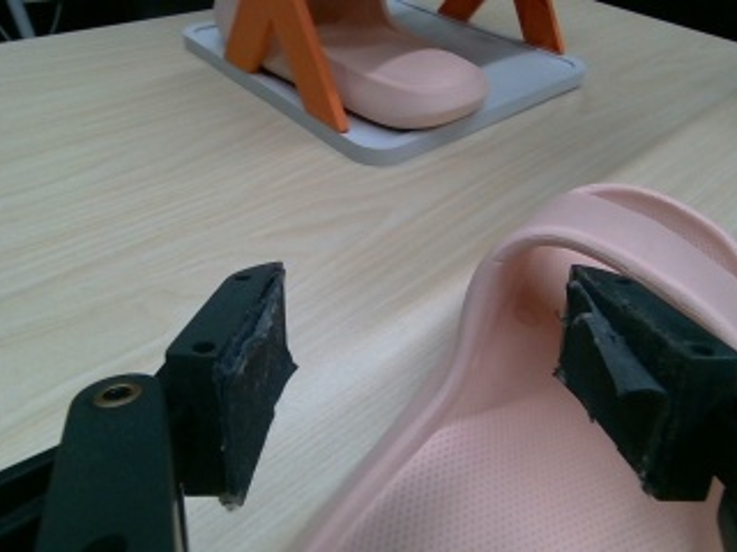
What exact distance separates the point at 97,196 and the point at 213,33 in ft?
0.761

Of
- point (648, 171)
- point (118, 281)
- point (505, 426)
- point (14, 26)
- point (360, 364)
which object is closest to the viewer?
point (505, 426)

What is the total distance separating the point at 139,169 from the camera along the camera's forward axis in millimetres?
291

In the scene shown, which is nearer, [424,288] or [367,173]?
[424,288]

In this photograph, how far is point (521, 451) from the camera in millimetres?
171

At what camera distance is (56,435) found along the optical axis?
0.171 metres

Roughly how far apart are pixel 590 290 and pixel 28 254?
246 millimetres

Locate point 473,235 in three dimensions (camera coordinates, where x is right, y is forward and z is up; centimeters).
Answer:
(5.5, 25.9, 2.1)

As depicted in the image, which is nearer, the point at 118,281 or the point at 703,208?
the point at 118,281

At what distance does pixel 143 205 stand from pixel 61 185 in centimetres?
5.3

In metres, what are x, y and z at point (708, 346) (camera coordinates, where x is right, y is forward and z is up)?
(0.048, 0.068, -0.010)

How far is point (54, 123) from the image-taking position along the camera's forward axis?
1.072 ft

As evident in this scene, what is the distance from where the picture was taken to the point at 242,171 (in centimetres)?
29.4

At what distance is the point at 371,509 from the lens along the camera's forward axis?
0.157 m

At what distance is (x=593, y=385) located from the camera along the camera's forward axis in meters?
0.083

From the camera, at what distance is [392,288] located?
0.228m

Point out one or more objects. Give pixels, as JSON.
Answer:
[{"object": "slipper", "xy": [632, 231]}]
